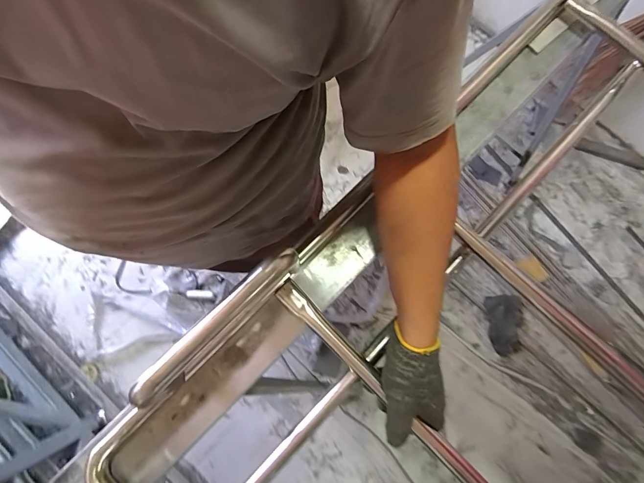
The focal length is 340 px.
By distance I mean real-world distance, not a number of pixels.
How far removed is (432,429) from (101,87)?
49.0 cm

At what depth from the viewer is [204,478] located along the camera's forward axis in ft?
4.20

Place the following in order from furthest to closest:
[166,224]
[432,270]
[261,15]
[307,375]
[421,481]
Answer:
[421,481]
[307,375]
[432,270]
[166,224]
[261,15]

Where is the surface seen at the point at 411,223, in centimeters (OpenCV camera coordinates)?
(10.0, -2.0, 37.9)

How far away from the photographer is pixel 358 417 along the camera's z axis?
52.40 inches

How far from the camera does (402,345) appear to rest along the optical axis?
0.41 meters

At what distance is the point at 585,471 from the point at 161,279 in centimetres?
179.9

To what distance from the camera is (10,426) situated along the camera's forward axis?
113.7 centimetres

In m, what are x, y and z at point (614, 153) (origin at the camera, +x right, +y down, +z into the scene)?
(1.387, -0.416, 1.601)

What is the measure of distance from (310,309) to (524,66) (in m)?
0.52

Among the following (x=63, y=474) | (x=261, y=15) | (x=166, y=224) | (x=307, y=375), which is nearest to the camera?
(x=261, y=15)

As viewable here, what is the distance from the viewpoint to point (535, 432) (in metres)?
1.31

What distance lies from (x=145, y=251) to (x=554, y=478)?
1.64 meters

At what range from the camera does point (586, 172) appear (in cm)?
156.2

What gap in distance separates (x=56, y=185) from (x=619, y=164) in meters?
2.08

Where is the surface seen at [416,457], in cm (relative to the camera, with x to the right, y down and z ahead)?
(36.2, 83.1, 130.0)

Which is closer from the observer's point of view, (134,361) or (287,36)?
(287,36)

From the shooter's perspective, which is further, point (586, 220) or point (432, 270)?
point (586, 220)

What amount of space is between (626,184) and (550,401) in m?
1.03

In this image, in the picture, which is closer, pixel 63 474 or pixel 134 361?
pixel 63 474

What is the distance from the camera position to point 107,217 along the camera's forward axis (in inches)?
12.20

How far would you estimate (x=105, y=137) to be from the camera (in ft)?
0.88

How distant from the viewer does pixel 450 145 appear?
0.36m
